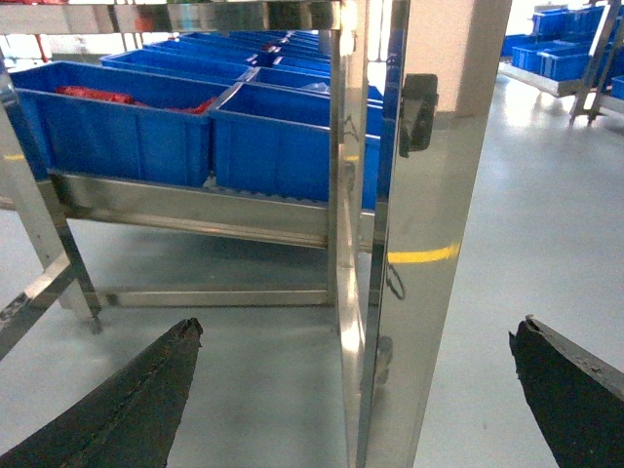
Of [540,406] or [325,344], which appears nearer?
[540,406]

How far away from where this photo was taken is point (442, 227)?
7.52 inches

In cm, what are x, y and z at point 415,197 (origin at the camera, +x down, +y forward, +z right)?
(-2.1, 18.3, 4.6)

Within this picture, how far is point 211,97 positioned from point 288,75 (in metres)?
0.468

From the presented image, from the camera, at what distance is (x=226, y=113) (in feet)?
2.654

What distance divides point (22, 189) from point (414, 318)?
0.796 meters

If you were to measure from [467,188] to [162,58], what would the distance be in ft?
5.112

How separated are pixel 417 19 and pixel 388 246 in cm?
10.0

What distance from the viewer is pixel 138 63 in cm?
139.1

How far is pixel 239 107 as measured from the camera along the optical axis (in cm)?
103.8

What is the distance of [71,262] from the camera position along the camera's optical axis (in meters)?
0.801

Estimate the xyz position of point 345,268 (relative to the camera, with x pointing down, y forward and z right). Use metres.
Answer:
(0.053, 0.810, 0.056)

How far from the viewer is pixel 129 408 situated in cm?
7.4

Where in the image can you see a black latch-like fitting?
[417,110]

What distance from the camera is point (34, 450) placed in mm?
63

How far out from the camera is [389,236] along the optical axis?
0.195 m

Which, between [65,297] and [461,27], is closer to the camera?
[461,27]
